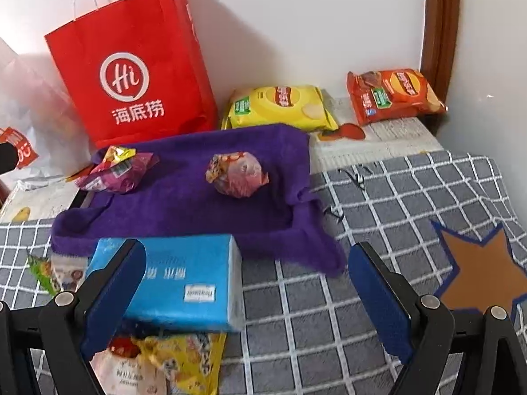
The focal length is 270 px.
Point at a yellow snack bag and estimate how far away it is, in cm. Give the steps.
Location: (299, 107)
Edge pixels: (229, 108), (325, 108)
Size in the image = 325 - 229 = 96 px
Real size ≈ 16.4 cm
Distance = focal length · real size / size in the image = 270 · 16.4 / 96 = 46.1 cm
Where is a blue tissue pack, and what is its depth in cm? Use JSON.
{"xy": [191, 286], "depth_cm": 21.3}
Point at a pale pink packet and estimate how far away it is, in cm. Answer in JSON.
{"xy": [126, 378], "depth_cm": 16.6}
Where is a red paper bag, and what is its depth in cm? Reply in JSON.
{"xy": [129, 59], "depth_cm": 35.6}
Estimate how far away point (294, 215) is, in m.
0.29
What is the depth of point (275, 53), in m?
0.47
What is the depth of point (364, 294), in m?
0.09
